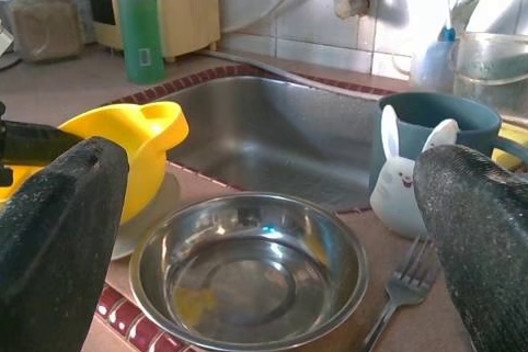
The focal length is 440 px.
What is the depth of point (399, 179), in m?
0.313
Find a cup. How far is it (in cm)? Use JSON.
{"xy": [420, 111], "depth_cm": 35.8}
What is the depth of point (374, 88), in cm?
66.5
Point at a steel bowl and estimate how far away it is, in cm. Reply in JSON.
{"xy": [244, 271], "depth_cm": 31.0}
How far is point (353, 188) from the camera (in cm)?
68.7
